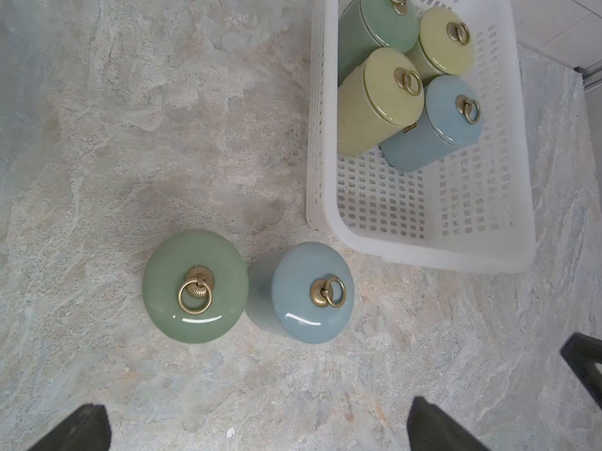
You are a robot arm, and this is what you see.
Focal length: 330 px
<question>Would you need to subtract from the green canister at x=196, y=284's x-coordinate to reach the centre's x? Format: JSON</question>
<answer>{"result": "no"}</answer>
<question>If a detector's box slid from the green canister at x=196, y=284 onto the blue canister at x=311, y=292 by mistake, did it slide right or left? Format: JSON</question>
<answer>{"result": "right"}</answer>
